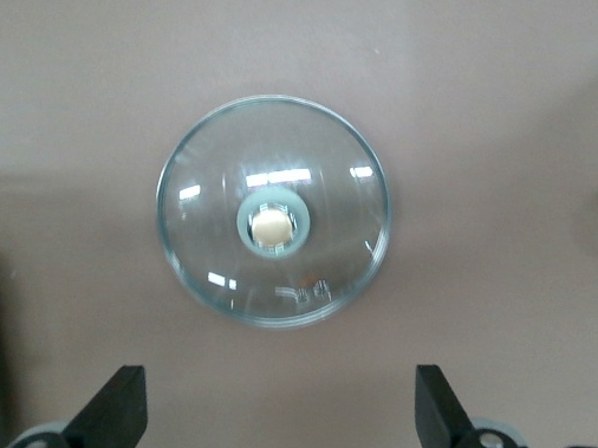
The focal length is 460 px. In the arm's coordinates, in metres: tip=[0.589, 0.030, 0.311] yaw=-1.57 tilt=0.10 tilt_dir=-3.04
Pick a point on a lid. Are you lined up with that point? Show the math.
Lid: at (274, 218)
Where the gripper would land: (297, 213)
Offset right in the image ≈ -0.020 m
Offset up in the image ≈ 0.000 m
Image right, in the arm's axes = (cos(yaw), sin(yaw)) = (cos(-1.57), sin(-1.57)) = (0.001, -1.000)
Image up, in the arm's axes = (-sin(yaw), cos(yaw)) = (1.000, 0.001)
Move = offset right × image right + offset up × image up = -0.020 × (0.001, -1.000) + 0.000 × (1.000, 0.001) = (0.000, 0.020) m
New position = tip + move = (0.589, 0.030) + (0.000, 0.020) = (0.589, 0.050) m
Distance to move = √(0.000² + 0.020²) = 0.02000 m
Lined up (within 0.02 m)? 0.02000 ≥ 0.02, so no
